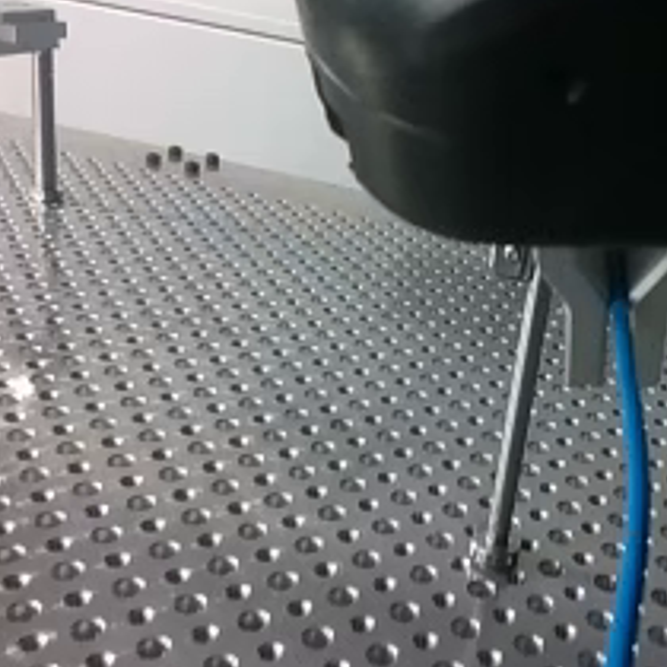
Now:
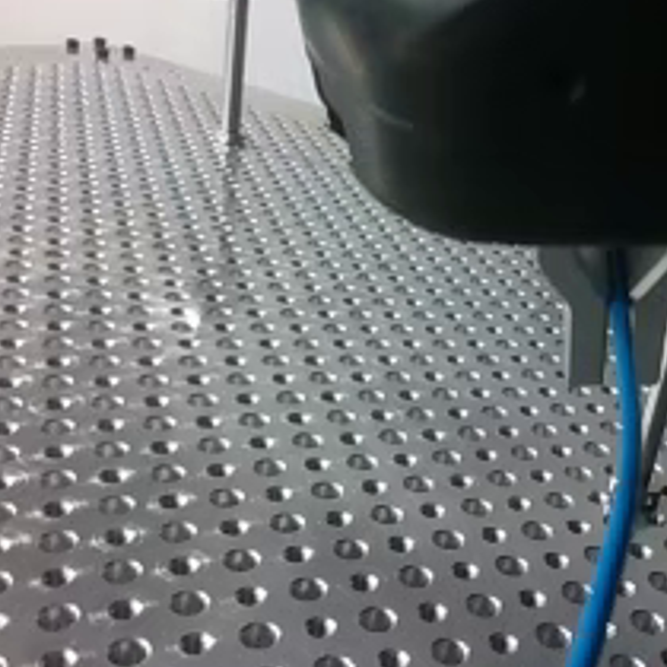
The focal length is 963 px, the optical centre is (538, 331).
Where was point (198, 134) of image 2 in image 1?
[11, 194]
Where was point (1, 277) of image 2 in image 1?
out of view
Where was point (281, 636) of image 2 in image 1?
out of view
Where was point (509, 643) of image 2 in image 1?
out of view
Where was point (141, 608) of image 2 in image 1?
out of view
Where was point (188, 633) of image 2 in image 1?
out of view
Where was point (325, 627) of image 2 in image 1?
out of view
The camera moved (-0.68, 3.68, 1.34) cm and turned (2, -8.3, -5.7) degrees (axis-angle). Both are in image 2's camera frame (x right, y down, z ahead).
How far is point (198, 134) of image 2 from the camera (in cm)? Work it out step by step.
In image 1: (11, 194)
Lens distortion: small
Corrected for the turn = (11, 194) rotated by (-2, 8.3, 5.7) degrees = (195, 194)
Shift in y = 194 - 134 = 60 px
Pixels from centre = 194 - 331 = -137 px
Depth = (focal length * move down - pixels from centre * move ahead) / shift = (963 * 3.68 - (-137) * 1.34) / 60 = (3543.84 - (-183.58)) / 60 = 3727.42 / 60 = 62.1 cm
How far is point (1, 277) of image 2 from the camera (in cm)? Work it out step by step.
In image 1: out of view, so can't triangulate
Depth: about 37.6 cm
